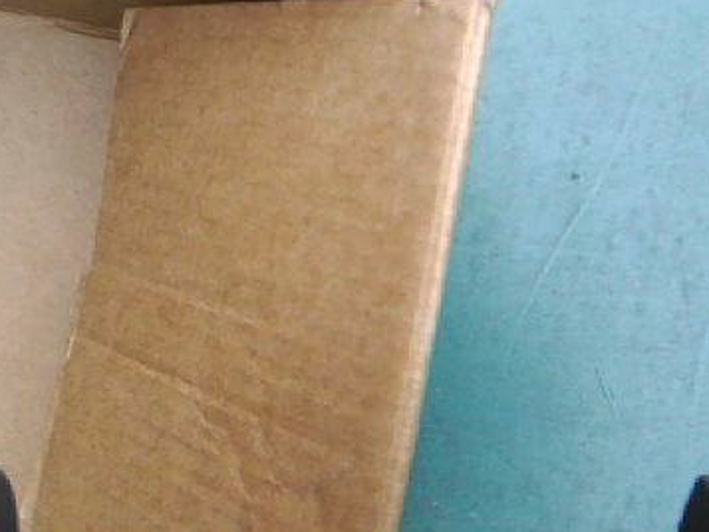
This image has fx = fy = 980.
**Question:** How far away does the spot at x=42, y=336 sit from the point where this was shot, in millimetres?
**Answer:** It's 266 mm away.

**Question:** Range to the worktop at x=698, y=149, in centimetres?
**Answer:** About 25.6 cm from the camera.

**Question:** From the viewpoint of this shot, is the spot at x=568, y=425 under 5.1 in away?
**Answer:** no

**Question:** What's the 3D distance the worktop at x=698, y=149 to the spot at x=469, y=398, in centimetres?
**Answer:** 8.7 cm or so.

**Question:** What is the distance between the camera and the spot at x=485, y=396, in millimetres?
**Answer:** 261 mm, roughly.

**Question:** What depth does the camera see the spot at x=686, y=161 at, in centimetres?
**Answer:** The spot at x=686, y=161 sits about 25.6 cm away.

